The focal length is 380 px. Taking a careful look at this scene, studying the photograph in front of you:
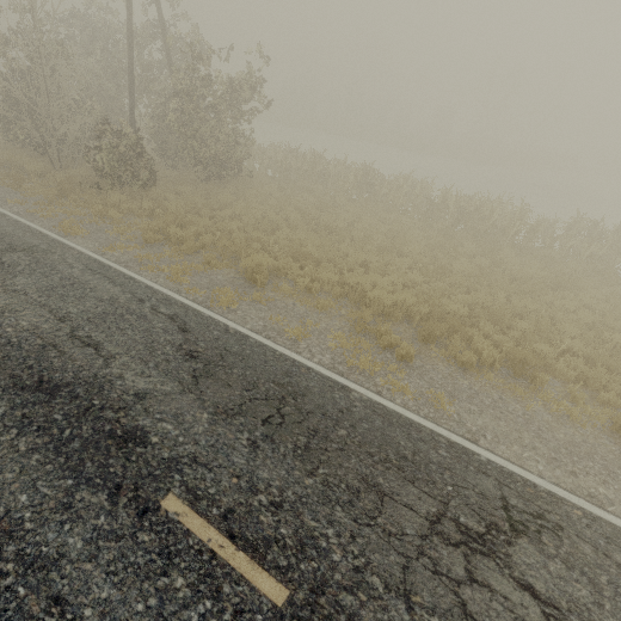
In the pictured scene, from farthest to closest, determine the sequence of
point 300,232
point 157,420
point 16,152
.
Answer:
1. point 16,152
2. point 300,232
3. point 157,420

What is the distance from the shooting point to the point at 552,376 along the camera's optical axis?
28.8ft

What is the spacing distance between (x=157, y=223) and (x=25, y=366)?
7053 mm

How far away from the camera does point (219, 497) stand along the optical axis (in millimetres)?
4520

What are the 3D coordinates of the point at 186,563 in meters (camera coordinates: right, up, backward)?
(-1.30, -2.65, -3.82)

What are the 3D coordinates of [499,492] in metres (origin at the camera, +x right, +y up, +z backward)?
(2.64, -2.56, -5.40)

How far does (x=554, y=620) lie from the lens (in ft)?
13.1

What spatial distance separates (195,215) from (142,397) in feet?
33.1

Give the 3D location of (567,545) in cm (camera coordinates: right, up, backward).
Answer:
(322, -296, -485)

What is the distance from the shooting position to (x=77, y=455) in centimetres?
467

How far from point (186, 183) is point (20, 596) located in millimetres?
16092

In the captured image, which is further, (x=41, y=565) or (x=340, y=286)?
(x=340, y=286)

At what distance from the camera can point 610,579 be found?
14.9 feet

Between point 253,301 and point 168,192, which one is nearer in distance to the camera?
point 253,301

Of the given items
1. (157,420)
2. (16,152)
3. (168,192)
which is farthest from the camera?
(16,152)

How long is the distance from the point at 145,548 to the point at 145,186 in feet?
48.1

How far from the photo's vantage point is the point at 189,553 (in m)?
3.91

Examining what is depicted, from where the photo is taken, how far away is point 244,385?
6412mm

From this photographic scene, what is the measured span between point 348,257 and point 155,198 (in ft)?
26.7

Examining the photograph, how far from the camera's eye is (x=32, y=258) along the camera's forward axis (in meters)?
9.16

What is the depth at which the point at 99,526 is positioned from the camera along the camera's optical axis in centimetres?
399

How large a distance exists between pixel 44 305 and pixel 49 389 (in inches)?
107

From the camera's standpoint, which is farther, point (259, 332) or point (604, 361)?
point (604, 361)
